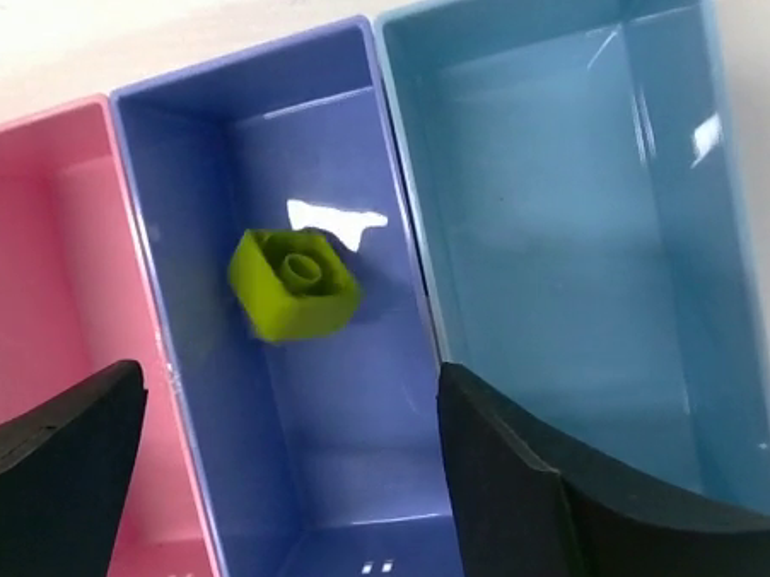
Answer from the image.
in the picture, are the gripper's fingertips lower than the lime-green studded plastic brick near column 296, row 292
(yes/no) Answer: Yes.
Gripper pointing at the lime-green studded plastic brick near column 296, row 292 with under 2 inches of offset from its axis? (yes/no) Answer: Yes.
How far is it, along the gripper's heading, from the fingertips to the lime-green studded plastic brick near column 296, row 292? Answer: 5.4 centimetres.
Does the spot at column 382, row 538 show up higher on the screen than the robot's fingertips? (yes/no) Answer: No.
